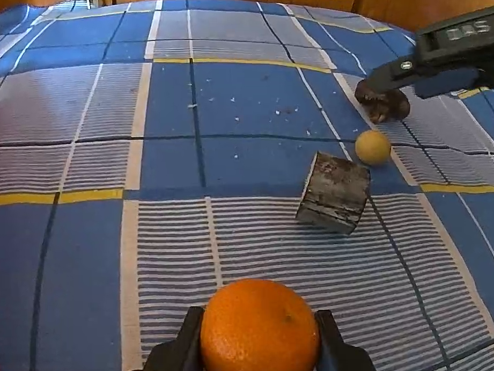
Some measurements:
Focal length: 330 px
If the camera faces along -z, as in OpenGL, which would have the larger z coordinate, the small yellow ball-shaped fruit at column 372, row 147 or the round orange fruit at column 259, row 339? The round orange fruit.
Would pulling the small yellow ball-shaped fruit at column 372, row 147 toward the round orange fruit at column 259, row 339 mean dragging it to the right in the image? No.
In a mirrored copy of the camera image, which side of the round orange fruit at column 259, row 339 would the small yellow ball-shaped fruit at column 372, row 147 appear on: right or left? Left.
